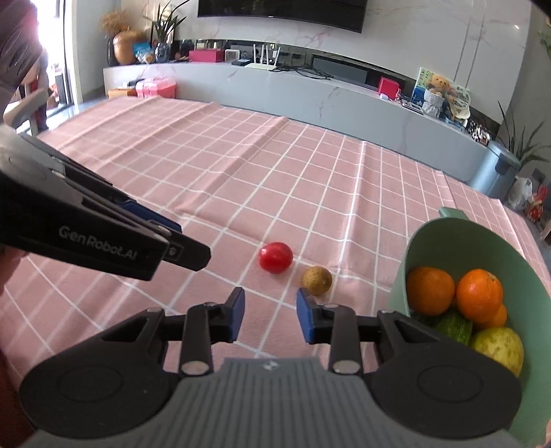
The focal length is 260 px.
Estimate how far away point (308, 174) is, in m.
0.35
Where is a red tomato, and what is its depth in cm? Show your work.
Pixel: (276, 257)
Edge pixels: (261, 248), (289, 266)
Apparent size = sqrt((289 - 261)**2 + (266 - 248)**2) = 33 px
Physical size ~ 2.8 cm
Depth = focal length * physical size / apparent size = 260 * 2.8 / 33 = 22.1 cm
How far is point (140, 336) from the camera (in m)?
0.06
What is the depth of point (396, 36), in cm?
115.8
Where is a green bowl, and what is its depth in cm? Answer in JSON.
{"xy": [448, 234], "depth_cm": 18.3}
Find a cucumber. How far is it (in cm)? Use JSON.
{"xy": [455, 326], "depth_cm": 14.6}
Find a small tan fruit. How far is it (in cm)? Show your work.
Pixel: (317, 280)
Edge pixels: (303, 273), (330, 288)
Apparent size = sqrt((330 - 303)**2 + (288 - 273)**2) = 31 px
Physical size ~ 2.5 cm
Depth = focal length * physical size / apparent size = 260 * 2.5 / 31 = 21.0 cm
